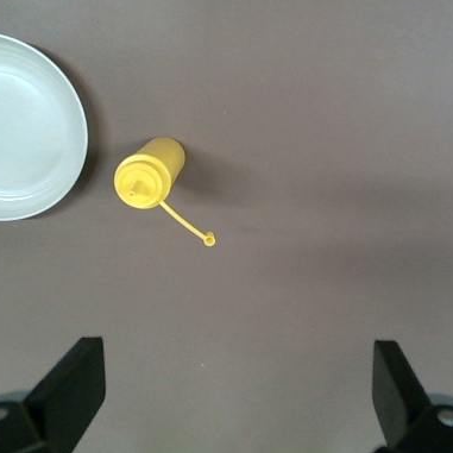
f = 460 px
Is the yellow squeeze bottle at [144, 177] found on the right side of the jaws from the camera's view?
no
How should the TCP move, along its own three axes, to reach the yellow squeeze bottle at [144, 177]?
9.3 centimeters to the left / 3.9 centimeters up / 22.1 centimeters forward
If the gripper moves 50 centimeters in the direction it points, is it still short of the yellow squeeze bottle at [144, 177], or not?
no
